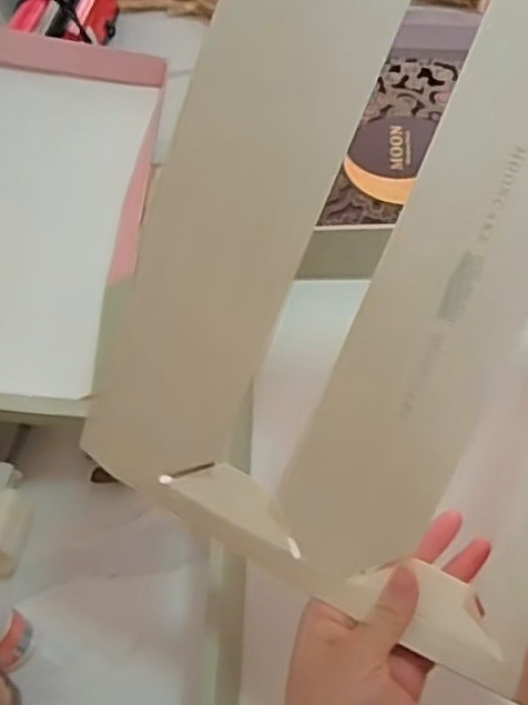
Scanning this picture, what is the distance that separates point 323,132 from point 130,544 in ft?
1.258

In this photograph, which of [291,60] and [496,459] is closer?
[291,60]

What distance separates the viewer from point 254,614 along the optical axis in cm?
54.0

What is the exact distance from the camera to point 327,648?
0.383 m

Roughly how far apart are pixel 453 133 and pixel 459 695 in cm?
40.2

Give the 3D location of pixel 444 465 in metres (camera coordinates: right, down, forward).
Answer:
(0.096, 0.059, 0.384)

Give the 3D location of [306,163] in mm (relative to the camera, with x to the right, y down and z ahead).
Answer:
(21, -92, 354)

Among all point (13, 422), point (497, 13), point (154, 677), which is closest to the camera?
point (497, 13)

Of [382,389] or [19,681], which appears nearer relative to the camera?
[382,389]

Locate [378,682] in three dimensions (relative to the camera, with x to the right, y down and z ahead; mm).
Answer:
(59, 167, 373)

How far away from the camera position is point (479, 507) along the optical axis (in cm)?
42.3

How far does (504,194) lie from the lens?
35.3 cm

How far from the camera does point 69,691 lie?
21.43 inches

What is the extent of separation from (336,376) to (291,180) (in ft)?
0.336

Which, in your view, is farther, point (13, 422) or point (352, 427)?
point (13, 422)

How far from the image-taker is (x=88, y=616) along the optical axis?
57.4 cm

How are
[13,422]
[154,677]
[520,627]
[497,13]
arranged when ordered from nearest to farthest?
[497,13]
[520,627]
[154,677]
[13,422]

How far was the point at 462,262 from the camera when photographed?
0.358 m

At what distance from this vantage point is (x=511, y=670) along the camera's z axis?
15.22 inches

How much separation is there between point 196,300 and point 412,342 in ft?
0.365

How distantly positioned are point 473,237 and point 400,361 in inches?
2.82

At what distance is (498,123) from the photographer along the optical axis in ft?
1.135

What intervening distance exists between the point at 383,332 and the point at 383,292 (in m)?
0.021
